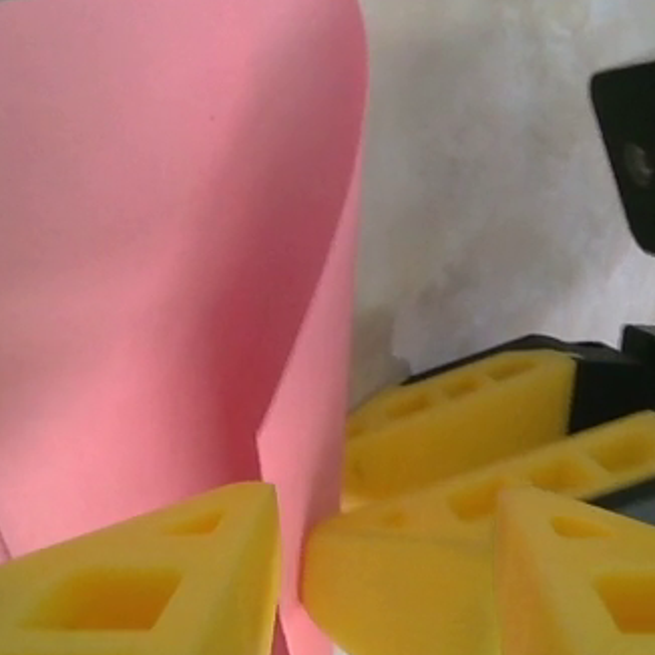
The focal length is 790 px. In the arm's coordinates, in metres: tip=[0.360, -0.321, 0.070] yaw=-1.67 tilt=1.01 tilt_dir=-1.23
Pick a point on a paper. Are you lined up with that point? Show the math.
Paper: at (105, 175)
Going straight down, the gripper lands at: (115, 435)
Gap right in the image ≈ -0.001 m
Gap up in the image ≈ 0.040 m
Image right, in the arm's axes = (cos(yaw), sin(yaw)) = (cos(-1.67), sin(-1.67)) = (-0.099, -0.995)
Image up, in the arm's axes = (-sin(yaw), cos(yaw)) = (0.995, -0.099)
Move = gap right × image right + gap up × image up = -0.001 × (-0.099, -0.995) + 0.040 × (0.995, -0.099) = (0.040, -0.003) m
Goal = tip + move = (0.360, -0.321) + (0.040, -0.003) = (0.400, -0.324) m
Distance to move = √(0.040² + (-0.003)²) = 0.040 m
Lined up (within 0.02 m)? 0.040 ≥ 0.02, so no
